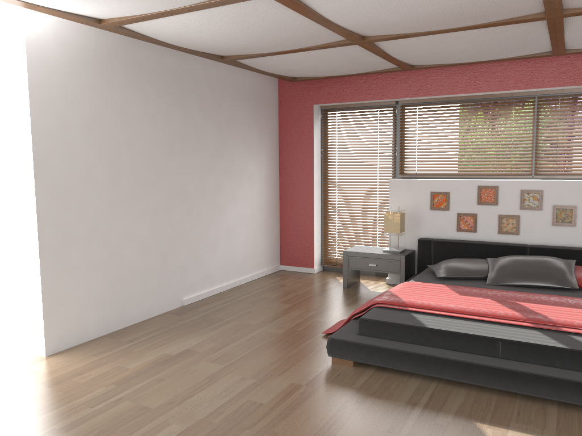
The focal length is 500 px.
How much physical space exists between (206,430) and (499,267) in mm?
3037

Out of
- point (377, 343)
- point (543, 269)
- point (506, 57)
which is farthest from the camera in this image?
point (506, 57)

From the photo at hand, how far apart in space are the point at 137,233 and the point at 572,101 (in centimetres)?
438

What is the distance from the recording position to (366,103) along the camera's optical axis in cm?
600

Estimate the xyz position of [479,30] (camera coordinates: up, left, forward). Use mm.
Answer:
(1399, -1407, 3754)

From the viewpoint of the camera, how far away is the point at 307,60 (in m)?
4.68

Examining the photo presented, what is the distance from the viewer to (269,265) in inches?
251

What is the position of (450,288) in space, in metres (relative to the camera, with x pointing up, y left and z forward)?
(-0.59, -1.33, 4.20)

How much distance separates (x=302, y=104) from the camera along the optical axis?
6.24m

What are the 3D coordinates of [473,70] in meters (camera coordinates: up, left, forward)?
(1.53, -1.90, 5.24)

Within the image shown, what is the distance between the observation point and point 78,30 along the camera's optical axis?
3799 millimetres

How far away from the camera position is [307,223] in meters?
6.37

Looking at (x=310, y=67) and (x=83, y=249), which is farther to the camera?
(x=310, y=67)

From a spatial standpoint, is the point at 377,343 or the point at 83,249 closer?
the point at 377,343

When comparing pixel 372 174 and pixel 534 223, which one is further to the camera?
pixel 372 174

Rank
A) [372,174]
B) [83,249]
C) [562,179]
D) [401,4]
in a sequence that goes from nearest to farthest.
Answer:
[401,4] → [83,249] → [562,179] → [372,174]

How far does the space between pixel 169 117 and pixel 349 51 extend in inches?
68.9

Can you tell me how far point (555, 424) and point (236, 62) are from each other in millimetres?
3943

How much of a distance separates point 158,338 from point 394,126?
11.6 feet

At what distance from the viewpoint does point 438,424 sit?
268 cm

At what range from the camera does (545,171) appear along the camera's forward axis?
516cm

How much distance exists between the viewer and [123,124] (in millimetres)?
4215

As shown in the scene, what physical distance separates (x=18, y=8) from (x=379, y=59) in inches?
119
